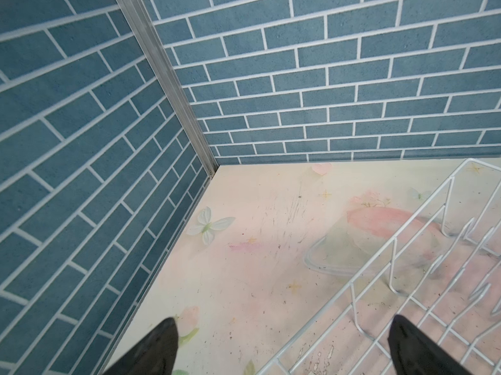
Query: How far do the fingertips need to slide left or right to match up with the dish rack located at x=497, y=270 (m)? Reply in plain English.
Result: Compared with the fingertips, the dish rack sits off to the side by 0.342 m to the right.
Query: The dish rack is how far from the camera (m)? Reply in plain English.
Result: In this image, the depth of the dish rack is roughly 0.336 m.
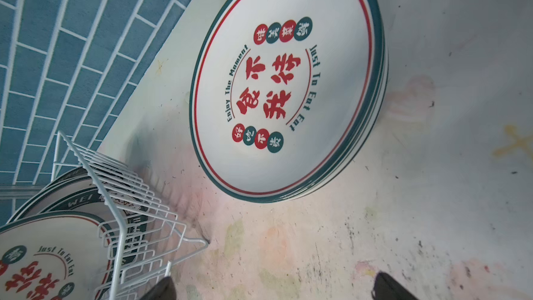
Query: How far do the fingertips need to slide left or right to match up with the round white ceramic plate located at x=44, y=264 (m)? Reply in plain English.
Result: Compared with the fingertips, the round white ceramic plate located at x=44, y=264 sits off to the side by 0.287 m to the left.
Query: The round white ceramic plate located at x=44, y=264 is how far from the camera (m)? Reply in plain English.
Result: In this image, the depth of the round white ceramic plate located at x=44, y=264 is roughly 0.256 m.
